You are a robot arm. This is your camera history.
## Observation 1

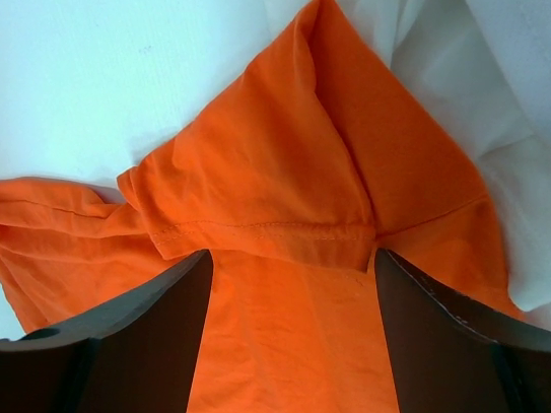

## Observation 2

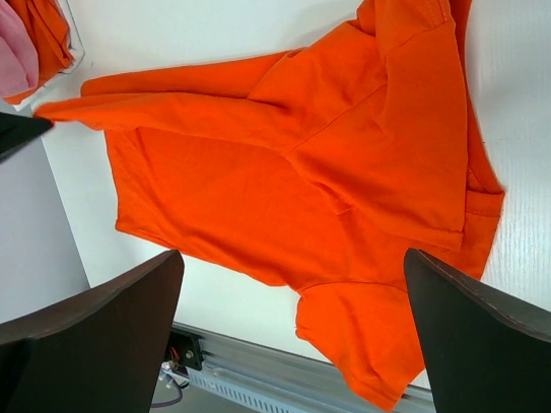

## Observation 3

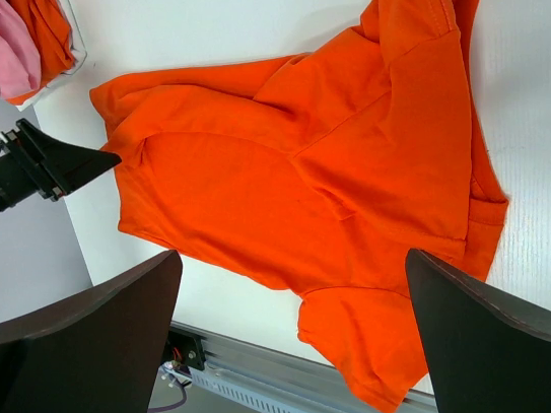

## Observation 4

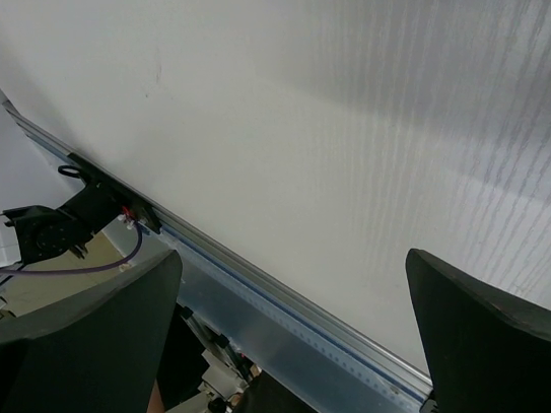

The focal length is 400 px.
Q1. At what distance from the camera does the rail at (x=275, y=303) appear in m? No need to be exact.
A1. 0.48 m

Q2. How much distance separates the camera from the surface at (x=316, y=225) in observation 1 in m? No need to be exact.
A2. 0.16 m

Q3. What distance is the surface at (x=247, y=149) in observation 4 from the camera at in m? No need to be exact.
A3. 0.28 m

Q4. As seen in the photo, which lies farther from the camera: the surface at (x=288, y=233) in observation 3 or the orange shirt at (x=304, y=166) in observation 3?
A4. the surface at (x=288, y=233) in observation 3

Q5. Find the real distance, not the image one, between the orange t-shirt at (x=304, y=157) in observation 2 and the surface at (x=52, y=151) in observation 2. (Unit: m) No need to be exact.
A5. 0.62 m

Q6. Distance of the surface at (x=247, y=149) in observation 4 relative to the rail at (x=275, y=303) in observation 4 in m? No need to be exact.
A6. 0.26 m

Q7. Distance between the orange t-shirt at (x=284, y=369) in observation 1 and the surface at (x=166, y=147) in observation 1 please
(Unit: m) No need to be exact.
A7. 0.16 m

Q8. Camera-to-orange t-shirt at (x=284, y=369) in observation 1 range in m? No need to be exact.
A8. 0.25 m

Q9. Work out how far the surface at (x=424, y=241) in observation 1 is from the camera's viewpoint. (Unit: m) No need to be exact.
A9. 0.15 m

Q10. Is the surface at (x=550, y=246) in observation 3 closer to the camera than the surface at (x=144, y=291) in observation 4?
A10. no

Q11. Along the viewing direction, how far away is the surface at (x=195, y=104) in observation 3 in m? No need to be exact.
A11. 0.50 m

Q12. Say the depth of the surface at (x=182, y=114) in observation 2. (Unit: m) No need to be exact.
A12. 0.50 m

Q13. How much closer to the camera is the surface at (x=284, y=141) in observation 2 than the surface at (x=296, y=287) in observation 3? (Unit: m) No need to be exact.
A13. 0.07 m

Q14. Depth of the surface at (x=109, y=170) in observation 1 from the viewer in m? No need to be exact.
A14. 0.28 m

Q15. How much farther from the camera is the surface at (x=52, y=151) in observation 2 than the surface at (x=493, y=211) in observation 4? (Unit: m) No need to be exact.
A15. 0.63 m

